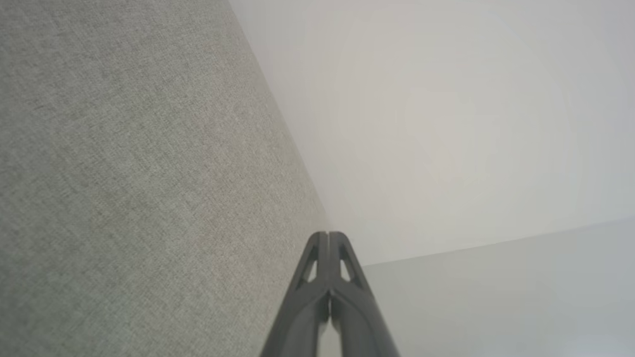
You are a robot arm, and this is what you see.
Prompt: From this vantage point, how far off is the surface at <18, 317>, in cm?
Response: About 11.2 centimetres.

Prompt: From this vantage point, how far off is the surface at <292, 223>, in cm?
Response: About 32.7 centimetres.

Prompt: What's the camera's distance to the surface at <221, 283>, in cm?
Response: About 20.6 centimetres.

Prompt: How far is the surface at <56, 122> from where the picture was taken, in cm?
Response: About 14.1 centimetres.

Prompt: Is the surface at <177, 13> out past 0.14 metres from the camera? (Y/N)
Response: Y.

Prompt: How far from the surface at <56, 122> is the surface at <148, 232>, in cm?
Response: About 6.6 centimetres.

